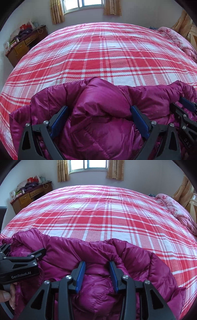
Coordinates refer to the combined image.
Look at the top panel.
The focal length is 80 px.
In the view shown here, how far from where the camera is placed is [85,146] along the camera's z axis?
0.061 metres

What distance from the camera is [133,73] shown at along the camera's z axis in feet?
0.479

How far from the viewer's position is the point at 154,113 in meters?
0.083

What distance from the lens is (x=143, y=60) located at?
6.82 inches

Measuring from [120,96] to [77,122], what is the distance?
0.060 metres

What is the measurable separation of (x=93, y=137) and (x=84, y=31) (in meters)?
0.513

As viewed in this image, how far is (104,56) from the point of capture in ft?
0.615

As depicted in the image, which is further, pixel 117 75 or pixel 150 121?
pixel 117 75

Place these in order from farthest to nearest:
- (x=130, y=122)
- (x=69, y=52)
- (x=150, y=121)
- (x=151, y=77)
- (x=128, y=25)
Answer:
(x=128, y=25), (x=69, y=52), (x=151, y=77), (x=130, y=122), (x=150, y=121)

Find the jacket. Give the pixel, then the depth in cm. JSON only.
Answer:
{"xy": [104, 129], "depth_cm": 7.3}

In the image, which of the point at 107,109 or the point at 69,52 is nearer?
the point at 107,109

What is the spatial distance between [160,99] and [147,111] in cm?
3.1

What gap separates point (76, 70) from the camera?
159 mm

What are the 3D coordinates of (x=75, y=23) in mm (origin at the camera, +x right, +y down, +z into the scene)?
(-543, -1441, 1270)

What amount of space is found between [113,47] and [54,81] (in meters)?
0.196

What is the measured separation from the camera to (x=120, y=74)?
147 millimetres

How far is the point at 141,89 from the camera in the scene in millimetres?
101

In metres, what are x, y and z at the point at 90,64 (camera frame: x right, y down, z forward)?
(-0.020, -0.047, 0.169)
